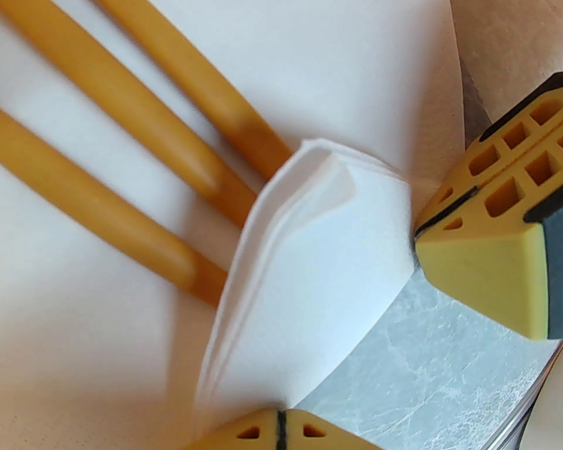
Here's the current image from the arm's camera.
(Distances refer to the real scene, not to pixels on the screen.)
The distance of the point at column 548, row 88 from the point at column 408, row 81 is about 43 mm.
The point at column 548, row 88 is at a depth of 86 mm.
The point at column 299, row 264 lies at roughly 84 mm from the camera.
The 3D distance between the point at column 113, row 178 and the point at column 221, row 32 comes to 38 mm.
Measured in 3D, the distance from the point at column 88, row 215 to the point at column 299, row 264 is 44 mm.
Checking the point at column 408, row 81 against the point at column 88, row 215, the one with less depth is the point at column 88, row 215.
